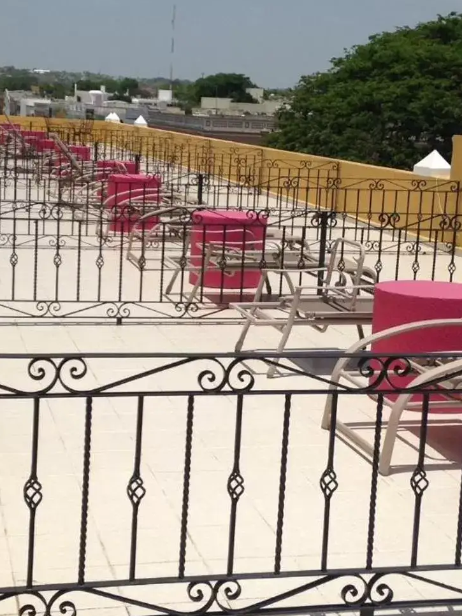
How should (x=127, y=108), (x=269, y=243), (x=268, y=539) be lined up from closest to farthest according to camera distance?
1. (x=268, y=539)
2. (x=269, y=243)
3. (x=127, y=108)

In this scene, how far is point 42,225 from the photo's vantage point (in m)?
15.3

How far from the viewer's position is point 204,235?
9.91m

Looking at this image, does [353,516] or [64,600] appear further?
[353,516]

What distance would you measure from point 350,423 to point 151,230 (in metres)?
8.23

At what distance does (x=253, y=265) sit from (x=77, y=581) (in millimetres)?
5792

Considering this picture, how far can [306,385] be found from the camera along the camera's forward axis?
739 centimetres

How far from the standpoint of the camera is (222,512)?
496cm

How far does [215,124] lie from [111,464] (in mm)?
65251

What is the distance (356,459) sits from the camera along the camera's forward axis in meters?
5.85

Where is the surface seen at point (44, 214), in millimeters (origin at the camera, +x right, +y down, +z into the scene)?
(-2353, -1182, 14248)

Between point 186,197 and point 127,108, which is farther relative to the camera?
point 127,108

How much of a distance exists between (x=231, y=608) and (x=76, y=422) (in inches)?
101

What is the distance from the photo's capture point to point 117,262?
12.9 m

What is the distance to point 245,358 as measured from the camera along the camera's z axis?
12.1ft

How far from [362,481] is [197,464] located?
82cm

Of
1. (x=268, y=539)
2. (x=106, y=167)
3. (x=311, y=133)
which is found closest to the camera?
(x=268, y=539)

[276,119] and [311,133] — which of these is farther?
[276,119]

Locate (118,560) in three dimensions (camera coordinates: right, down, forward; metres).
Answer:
(-0.43, 0.96, 4.33)

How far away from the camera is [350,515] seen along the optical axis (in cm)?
496

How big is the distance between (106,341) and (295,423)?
2.39 metres

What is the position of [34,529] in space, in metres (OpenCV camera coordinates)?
(-0.71, 0.80, 4.10)

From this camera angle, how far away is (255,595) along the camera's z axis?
164 inches
